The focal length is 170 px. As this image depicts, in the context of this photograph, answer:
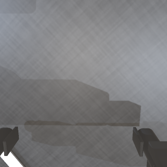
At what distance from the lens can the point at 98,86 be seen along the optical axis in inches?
5.32

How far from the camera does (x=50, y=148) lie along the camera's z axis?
0.502 feet

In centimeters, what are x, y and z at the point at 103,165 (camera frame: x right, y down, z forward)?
(1.8, 7.4, 15.6)

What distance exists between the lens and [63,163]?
0.515 feet

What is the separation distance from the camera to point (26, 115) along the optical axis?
14.5 cm

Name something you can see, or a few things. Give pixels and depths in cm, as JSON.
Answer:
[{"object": "pencil", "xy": [8, 159], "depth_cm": 14.8}]

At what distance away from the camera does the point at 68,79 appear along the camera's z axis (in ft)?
0.441

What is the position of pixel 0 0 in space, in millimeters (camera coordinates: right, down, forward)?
(-60, -60, 120)

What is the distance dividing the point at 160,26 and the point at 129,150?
107 millimetres

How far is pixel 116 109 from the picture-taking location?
0.460 feet

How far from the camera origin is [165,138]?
0.146m

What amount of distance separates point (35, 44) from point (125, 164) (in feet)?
0.426

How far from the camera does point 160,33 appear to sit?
0.122 meters
